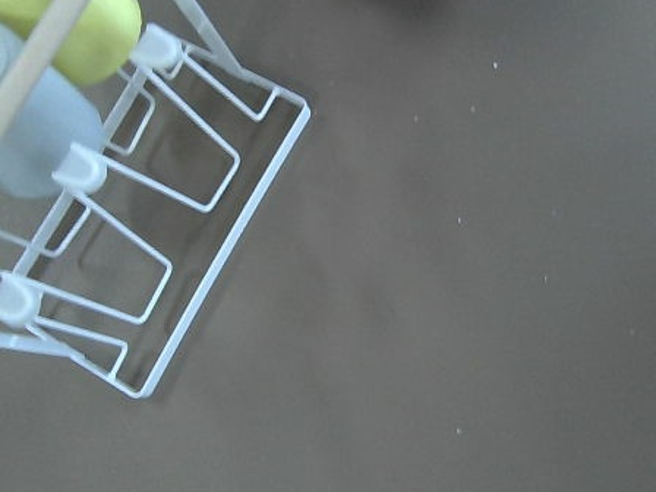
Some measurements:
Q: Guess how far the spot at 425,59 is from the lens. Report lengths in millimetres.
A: 477 millimetres
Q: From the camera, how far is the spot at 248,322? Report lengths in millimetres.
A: 461 millimetres
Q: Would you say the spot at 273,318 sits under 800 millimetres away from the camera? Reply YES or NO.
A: YES
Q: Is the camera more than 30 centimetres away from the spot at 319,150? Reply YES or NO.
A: YES
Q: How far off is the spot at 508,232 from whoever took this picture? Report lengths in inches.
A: 17.3 inches
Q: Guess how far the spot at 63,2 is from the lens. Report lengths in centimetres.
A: 28.2 centimetres
